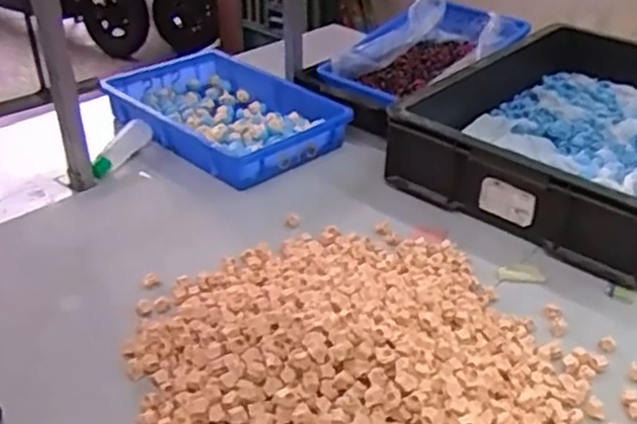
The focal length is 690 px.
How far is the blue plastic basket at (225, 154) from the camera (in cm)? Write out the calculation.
Edge pixels: (122, 74), (316, 158)
Physical size ≈ 34.7 cm
Size in pixels = √((316 − 122)² + (158 − 74)²) = 211 px
Depth = focal length × physical size / size in pixels = 690 × 34.7 / 211 = 113.5 cm
